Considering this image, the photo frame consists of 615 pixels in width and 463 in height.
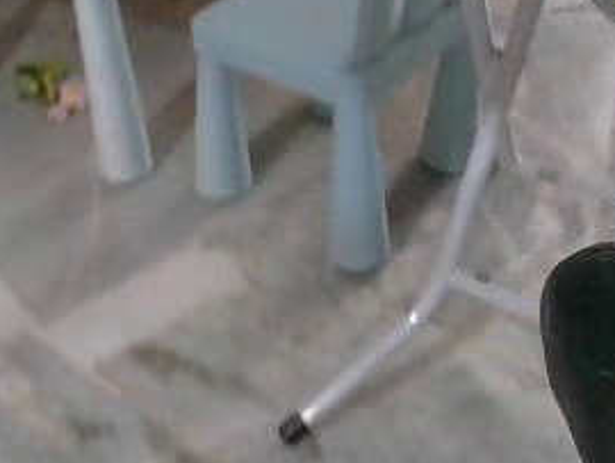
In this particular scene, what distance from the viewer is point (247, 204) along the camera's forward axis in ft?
4.472

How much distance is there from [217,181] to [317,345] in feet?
1.066

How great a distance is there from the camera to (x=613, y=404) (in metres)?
0.092

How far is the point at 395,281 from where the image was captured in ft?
4.052

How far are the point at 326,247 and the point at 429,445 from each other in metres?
0.340

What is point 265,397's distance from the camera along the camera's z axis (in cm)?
110.2

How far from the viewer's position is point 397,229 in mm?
1310

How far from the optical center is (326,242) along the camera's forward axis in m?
1.293

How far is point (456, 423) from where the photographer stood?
1.069 m

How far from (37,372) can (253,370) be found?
0.899 ft

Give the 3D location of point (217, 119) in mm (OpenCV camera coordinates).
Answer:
(-127, -156, 1296)

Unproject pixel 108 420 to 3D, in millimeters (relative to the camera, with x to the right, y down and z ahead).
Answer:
(-235, 223, 1084)

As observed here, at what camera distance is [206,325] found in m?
1.193

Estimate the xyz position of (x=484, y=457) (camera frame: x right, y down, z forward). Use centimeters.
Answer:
(18.8, 24.3, 103.5)

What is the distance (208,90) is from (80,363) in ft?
1.334

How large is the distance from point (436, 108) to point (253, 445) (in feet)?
1.849

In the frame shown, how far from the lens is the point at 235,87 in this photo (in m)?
1.278
